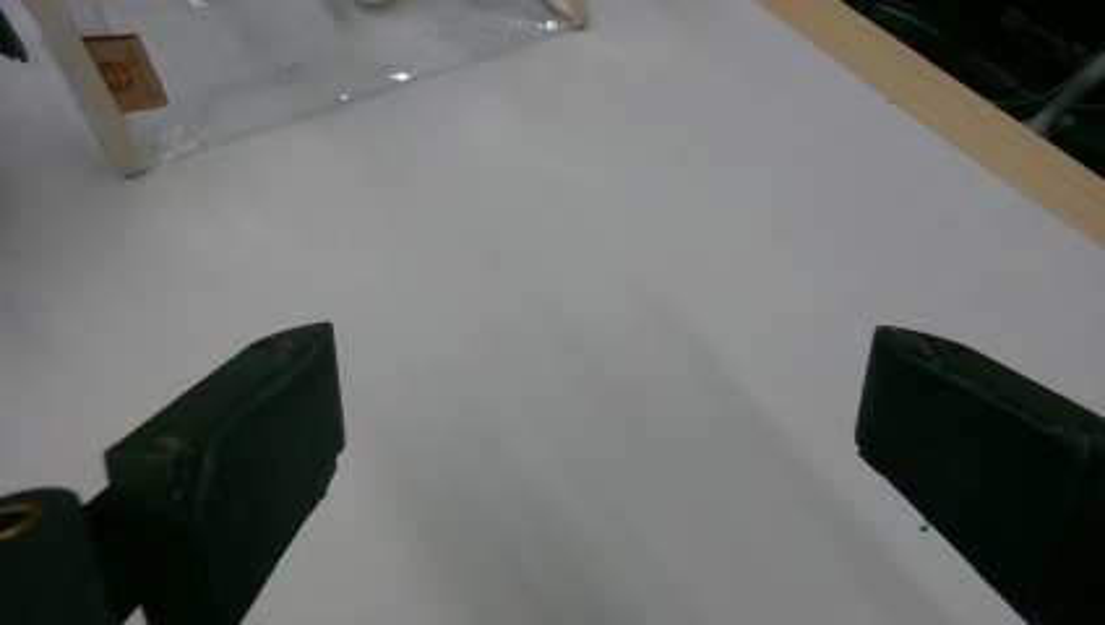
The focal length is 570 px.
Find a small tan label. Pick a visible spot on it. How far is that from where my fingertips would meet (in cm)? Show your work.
Where the fingertips would meet: at (596, 344), depth ~ 11.2 cm
Small tan label: at (115, 50), depth ~ 20.8 cm
Ahead = object depth - fingertip depth = 20.8 - 11.2 = 9.6 cm
Right of the fingertips ~ -17.0 cm
Down from the fingertips ~ -10.3 cm
Distance = sqrt(ahead**2 + right**2 + down**2) = sqrt(9.6**2 + (-17.0)**2 + (-10.3)**2) = 22.1 cm
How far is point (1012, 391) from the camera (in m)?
0.07
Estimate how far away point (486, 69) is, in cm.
30.4
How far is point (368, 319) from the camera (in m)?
0.22
